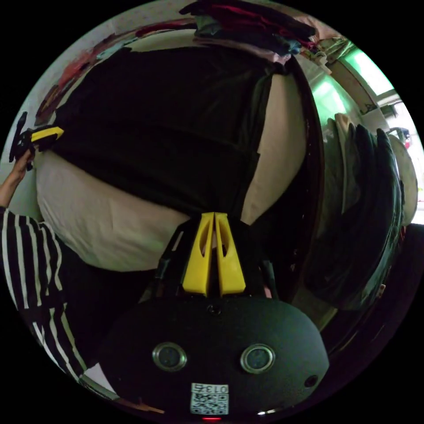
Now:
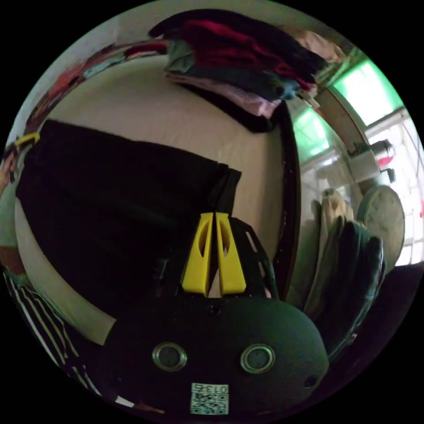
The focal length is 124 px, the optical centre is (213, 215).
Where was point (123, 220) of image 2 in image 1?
[175, 111]
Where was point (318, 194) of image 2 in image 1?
[331, 115]
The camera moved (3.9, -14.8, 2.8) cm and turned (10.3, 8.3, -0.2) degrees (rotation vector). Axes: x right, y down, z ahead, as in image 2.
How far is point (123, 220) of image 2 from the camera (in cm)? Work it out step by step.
Match in image 1: (175, 111)
Lens distortion: too large to triangulate
Depth ≈ 14.7 cm
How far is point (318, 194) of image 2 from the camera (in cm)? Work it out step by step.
Match in image 1: (331, 115)
Lens distortion: too large to triangulate
Depth ≈ 18.6 cm
